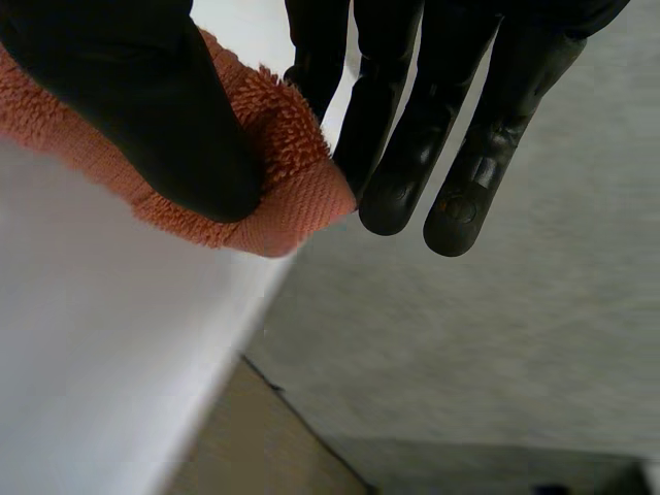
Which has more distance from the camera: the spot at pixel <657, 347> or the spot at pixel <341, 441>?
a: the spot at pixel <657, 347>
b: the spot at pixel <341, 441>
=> b
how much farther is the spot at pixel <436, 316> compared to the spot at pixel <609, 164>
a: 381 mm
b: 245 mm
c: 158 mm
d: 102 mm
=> b
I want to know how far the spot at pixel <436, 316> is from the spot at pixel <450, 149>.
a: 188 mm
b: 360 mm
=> b
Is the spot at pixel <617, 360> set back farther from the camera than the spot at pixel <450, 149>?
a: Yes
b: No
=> a
